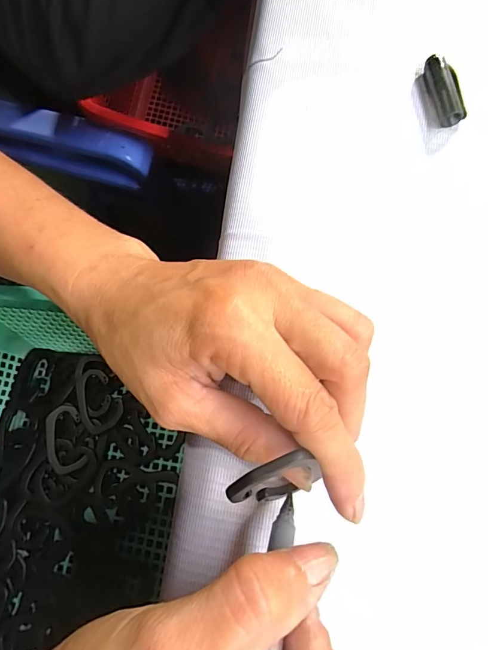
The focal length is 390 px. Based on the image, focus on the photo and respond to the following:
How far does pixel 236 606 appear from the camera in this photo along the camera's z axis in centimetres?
10.8

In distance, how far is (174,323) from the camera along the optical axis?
128 millimetres

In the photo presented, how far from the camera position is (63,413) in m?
0.336

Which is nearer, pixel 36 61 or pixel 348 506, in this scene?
pixel 348 506

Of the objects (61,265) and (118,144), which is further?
(118,144)

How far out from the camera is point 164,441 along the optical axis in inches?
12.58

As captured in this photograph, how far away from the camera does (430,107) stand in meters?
0.210

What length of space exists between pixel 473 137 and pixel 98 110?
0.335 meters

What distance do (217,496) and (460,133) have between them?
8.64 inches

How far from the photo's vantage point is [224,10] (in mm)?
269

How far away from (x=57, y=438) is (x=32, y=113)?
13.98 inches

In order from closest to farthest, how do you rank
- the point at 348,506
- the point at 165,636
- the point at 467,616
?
the point at 165,636 < the point at 348,506 < the point at 467,616

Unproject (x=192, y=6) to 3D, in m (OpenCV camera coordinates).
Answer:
(-0.036, -0.221, 0.261)

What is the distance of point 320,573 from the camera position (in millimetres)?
120

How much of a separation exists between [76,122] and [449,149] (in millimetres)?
387

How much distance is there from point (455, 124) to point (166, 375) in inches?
7.82

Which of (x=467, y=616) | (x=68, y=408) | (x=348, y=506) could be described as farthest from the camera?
(x=68, y=408)

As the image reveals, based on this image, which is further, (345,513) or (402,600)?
(402,600)

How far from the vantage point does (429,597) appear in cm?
16.7

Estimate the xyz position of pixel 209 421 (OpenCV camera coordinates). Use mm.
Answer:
(-12, 34, 138)

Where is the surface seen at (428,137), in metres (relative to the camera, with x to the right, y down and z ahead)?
(0.098, -0.100, 0.204)

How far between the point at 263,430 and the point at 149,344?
0.050 metres

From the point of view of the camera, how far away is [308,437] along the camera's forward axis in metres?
0.121
